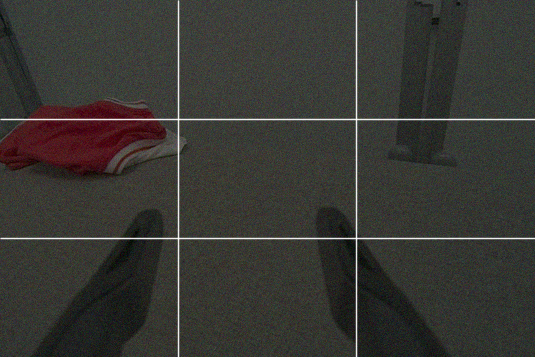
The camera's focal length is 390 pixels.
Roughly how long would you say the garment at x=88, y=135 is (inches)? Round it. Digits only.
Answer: 10
